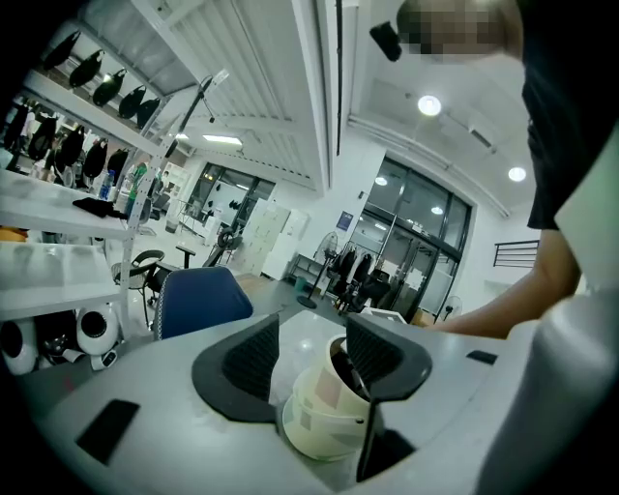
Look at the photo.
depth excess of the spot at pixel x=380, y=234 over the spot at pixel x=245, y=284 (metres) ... 1.24
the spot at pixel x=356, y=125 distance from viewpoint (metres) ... 3.39
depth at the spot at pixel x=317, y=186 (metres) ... 3.28
